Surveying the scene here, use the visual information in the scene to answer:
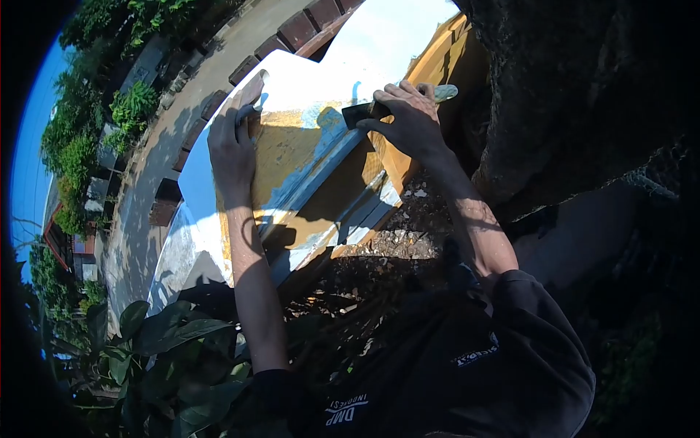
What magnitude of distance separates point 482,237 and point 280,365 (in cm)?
35.9

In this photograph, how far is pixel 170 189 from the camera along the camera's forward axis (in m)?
0.692

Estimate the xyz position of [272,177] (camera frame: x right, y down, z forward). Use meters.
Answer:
(-0.139, -0.057, 0.361)

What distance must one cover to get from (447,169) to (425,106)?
0.327ft

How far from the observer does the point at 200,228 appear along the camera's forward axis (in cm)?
44.2

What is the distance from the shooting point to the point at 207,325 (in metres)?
0.258

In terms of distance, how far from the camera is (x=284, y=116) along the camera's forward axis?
344 millimetres

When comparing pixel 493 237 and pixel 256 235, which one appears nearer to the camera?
pixel 493 237

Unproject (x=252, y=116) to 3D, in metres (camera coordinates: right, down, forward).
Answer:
(-0.174, -0.162, 0.333)

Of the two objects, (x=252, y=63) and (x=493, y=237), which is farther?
(x=252, y=63)

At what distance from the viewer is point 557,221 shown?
925 mm

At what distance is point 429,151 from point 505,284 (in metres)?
0.228

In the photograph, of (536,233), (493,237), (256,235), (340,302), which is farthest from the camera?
(340,302)

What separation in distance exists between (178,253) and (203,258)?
10.8 cm

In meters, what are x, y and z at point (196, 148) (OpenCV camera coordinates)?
(-0.340, -0.134, 0.383)

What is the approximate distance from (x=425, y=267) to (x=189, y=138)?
1.400 meters

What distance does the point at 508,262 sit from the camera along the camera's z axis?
278 millimetres

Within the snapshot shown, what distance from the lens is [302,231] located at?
0.615m

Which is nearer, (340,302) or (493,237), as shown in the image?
(493,237)

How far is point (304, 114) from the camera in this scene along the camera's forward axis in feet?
1.140

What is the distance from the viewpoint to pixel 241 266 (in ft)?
1.003

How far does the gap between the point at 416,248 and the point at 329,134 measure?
1.169 metres

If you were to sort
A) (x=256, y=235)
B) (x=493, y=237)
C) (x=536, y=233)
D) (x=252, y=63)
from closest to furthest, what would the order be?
(x=493, y=237) < (x=256, y=235) < (x=252, y=63) < (x=536, y=233)
